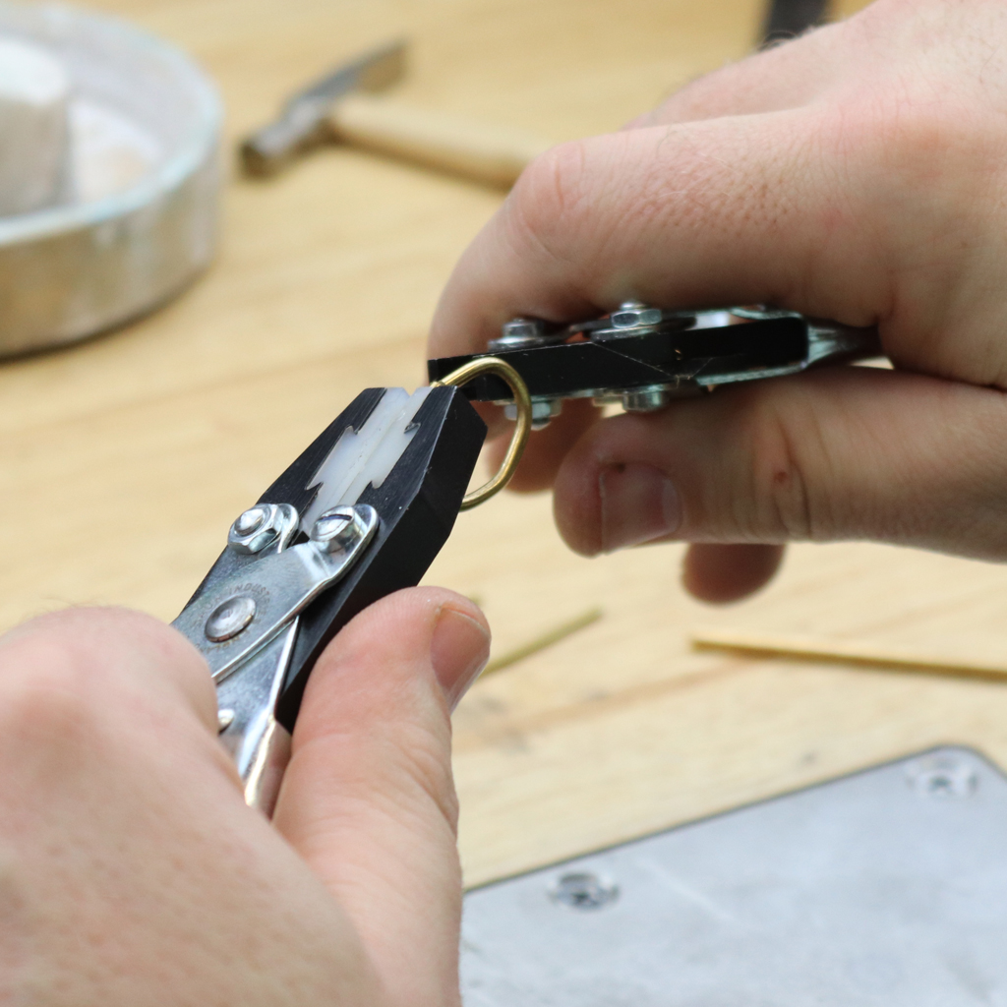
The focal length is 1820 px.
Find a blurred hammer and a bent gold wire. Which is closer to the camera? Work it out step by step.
Blurred hammer: at (385, 127), depth ≈ 62.9 cm
Bent gold wire: at (518, 429), depth ≈ 32.3 cm
Compare the depths: 32.3 < 62.9
Answer: bent gold wire
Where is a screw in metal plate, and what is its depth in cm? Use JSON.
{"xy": [942, 777], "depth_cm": 37.6}
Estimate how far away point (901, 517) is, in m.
0.342
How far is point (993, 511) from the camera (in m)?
0.339
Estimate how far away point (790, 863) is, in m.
0.361
